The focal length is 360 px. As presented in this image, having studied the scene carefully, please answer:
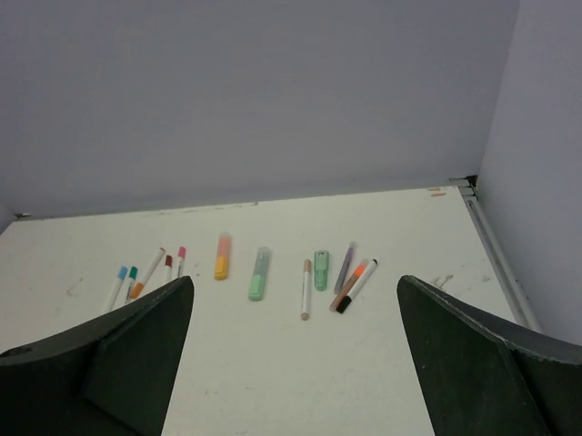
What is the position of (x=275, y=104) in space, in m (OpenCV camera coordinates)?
(-0.046, -0.236, 0.704)

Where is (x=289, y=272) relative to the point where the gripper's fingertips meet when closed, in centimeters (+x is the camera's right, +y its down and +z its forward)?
(-1.4, 7.3, 51.2)

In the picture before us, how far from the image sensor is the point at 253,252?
71.3cm

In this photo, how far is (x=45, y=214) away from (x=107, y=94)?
0.448 metres

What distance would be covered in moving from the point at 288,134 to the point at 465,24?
37.0 cm

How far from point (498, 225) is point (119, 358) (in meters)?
0.757

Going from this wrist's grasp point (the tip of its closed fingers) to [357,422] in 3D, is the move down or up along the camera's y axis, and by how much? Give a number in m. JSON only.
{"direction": "down", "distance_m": 0.243}

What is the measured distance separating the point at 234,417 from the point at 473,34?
0.715 metres

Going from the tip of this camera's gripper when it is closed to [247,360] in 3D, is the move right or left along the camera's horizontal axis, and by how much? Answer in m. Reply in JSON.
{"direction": "left", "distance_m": 0.076}

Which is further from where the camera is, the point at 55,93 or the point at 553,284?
the point at 55,93

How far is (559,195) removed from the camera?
50.0 cm

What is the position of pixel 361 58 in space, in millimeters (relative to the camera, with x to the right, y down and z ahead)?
(113, -296, 638)

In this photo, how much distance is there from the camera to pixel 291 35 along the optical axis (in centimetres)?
61.7

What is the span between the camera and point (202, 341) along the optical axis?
0.583 m

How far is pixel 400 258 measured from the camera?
64.9 centimetres

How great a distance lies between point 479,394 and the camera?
0.083m

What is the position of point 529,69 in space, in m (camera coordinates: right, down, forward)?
(0.365, -0.244, 0.558)

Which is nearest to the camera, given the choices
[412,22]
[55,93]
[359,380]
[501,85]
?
[359,380]

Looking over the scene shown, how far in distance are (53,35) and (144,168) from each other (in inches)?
11.63

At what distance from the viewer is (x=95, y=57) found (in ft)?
2.151

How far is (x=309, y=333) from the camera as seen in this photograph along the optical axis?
1.857 ft

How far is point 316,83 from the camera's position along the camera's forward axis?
67.3cm

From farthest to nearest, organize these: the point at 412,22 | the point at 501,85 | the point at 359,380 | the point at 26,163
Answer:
the point at 26,163
the point at 501,85
the point at 412,22
the point at 359,380

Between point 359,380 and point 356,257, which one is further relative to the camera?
point 356,257

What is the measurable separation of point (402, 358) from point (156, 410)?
471mm

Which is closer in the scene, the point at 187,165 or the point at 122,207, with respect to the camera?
the point at 187,165

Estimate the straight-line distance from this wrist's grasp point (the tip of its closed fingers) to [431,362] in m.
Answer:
0.063
